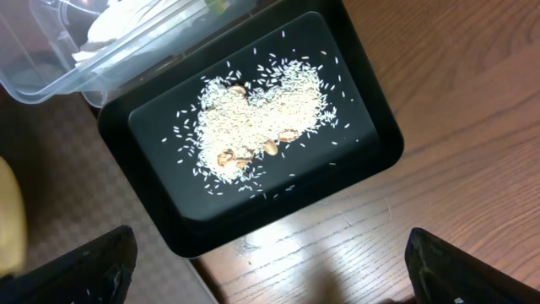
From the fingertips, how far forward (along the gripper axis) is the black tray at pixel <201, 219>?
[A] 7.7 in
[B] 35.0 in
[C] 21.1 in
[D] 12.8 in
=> A
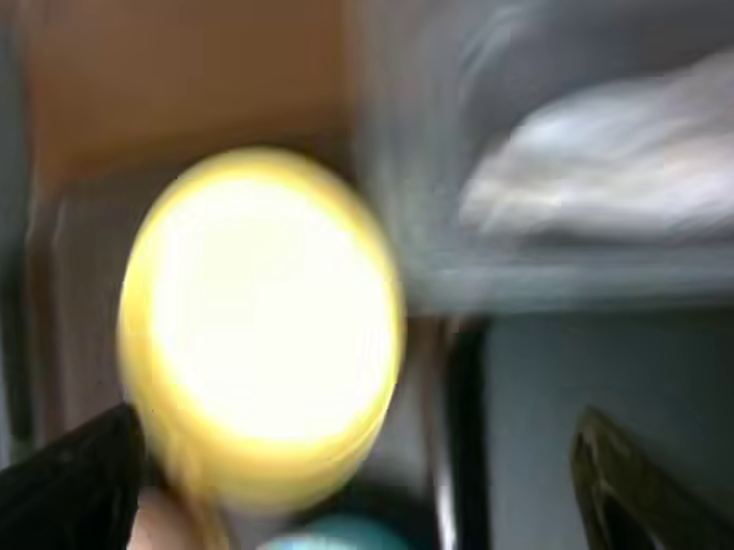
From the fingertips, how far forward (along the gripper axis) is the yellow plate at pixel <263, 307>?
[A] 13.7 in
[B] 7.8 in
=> B
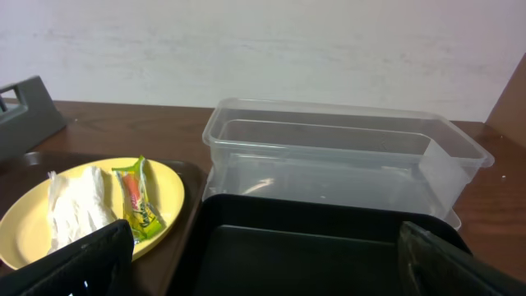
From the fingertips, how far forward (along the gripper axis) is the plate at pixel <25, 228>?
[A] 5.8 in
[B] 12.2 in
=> A
